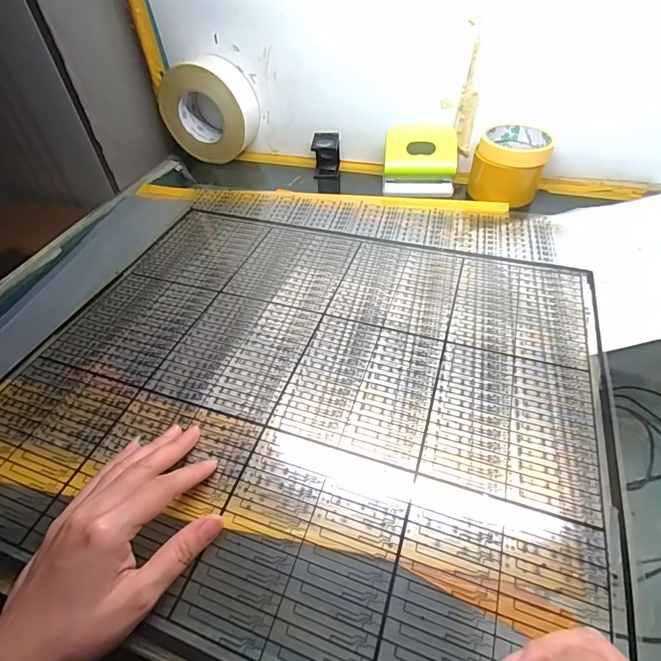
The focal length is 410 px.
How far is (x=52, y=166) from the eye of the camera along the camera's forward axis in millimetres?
1036

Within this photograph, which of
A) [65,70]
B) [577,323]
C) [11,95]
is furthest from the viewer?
[11,95]

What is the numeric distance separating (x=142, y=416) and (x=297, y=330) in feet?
0.52

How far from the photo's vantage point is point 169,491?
264mm

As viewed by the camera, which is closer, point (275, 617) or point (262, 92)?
point (275, 617)

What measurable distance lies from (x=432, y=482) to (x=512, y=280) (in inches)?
10.08

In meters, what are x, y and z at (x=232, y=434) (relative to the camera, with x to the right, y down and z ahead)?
(-0.079, 0.083, 0.325)

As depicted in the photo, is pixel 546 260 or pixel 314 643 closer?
pixel 314 643

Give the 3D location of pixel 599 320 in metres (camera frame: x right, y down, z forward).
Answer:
(0.262, -0.010, 0.396)

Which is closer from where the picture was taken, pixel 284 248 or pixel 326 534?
pixel 326 534

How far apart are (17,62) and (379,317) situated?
0.97 m

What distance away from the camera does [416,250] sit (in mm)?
488

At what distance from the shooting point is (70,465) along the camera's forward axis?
0.32 m

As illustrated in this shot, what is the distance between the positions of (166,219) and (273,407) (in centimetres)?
36.6

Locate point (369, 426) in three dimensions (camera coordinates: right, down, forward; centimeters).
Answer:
(3.1, 7.6, 32.3)

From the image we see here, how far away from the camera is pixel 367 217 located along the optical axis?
1.780 ft

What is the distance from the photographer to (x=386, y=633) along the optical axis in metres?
0.23

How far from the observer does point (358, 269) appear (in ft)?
1.53

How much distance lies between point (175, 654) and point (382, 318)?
0.30 meters

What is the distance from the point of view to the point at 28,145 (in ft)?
3.35

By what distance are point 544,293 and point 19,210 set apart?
3.997ft

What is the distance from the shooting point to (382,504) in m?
0.28

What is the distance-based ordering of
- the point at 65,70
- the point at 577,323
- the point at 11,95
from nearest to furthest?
the point at 577,323 < the point at 65,70 < the point at 11,95
